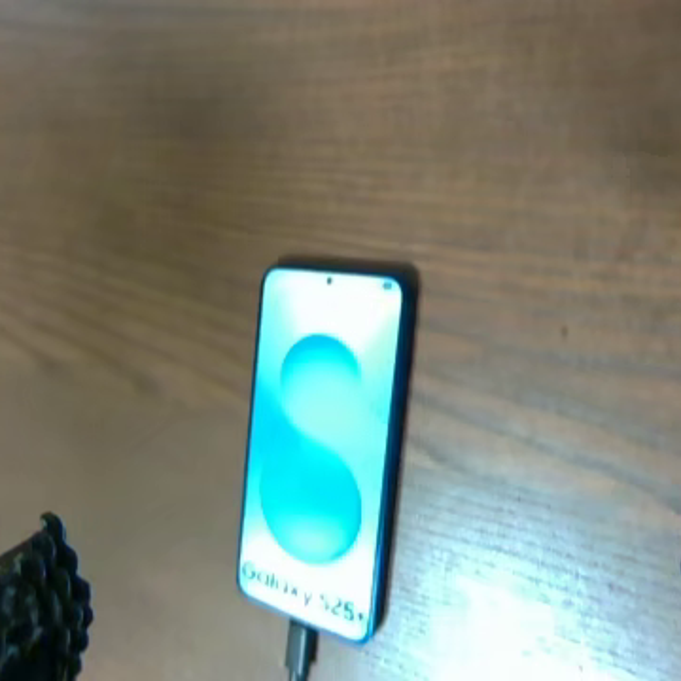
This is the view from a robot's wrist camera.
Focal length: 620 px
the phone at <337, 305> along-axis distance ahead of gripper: 17.2 centimeters
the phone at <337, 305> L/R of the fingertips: Left
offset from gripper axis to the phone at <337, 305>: Left 1.2 centimeters, then down 2.5 centimeters
